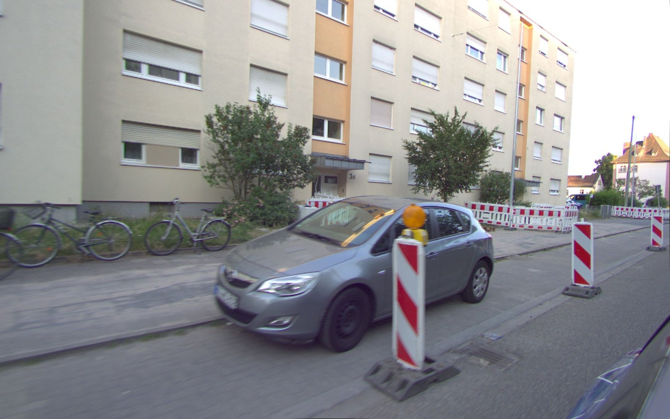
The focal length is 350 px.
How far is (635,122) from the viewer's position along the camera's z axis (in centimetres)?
3573

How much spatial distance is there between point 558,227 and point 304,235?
16.1 m

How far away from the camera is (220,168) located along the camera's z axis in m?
12.8

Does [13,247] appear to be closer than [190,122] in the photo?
Yes

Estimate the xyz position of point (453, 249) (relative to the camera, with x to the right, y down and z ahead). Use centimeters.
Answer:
(163, 56, 458)

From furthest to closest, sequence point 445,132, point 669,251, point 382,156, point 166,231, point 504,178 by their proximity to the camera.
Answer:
1. point 504,178
2. point 382,156
3. point 445,132
4. point 669,251
5. point 166,231

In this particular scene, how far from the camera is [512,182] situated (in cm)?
2167

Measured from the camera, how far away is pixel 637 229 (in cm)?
1923

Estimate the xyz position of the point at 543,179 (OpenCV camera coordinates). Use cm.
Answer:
(1623, -189, 2642)

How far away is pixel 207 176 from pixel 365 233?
334 inches

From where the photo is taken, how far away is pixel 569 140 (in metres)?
32.0

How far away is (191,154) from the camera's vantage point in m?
13.0

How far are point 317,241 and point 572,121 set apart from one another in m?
37.1

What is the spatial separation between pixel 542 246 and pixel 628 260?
6.70 ft

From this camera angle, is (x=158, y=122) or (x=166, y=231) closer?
(x=166, y=231)

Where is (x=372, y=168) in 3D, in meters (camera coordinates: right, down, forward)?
(2.17, -1.84, 17.77)

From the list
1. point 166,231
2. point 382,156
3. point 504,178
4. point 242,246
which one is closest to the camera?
point 242,246

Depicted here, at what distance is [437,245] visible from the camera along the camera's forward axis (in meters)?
4.35

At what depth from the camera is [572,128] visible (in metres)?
32.3

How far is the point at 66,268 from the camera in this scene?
575cm

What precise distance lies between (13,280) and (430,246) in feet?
19.2

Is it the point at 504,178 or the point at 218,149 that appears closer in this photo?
the point at 218,149

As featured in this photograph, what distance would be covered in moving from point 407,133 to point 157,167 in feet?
41.7
